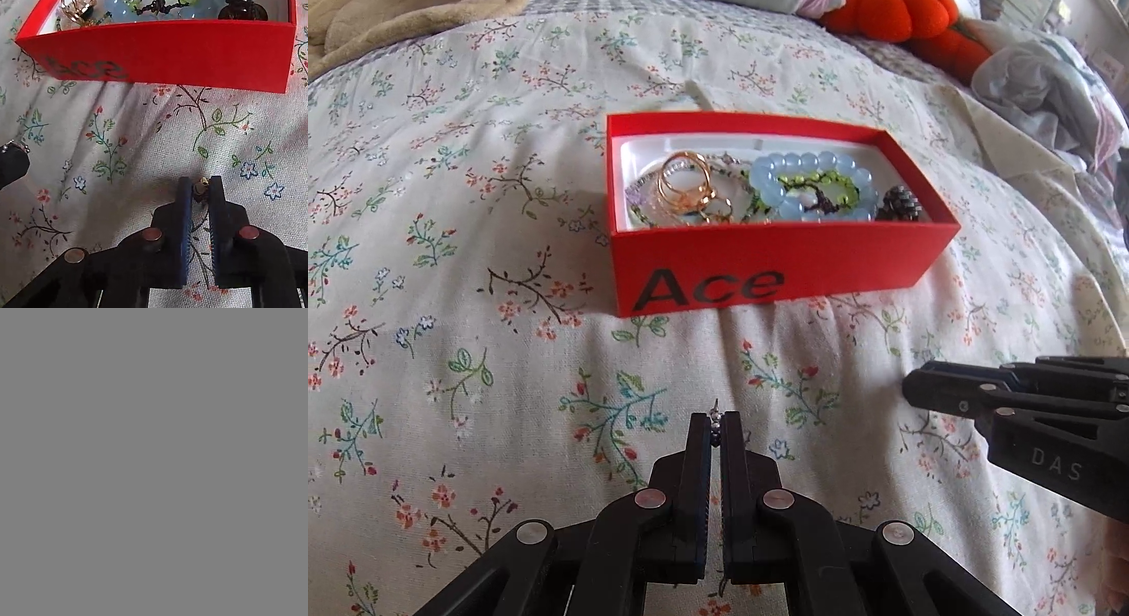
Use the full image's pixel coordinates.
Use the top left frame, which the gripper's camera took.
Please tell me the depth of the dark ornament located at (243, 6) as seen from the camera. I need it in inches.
3.7 in from the camera.
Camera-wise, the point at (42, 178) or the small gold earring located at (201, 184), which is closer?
The small gold earring located at (201, 184), by the look of it.
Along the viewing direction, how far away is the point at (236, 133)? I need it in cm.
It's roughly 12.9 cm from the lens.
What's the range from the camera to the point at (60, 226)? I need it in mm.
Estimated at 154 mm.
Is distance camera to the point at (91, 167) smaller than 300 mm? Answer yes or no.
yes
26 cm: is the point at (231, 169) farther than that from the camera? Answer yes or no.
no
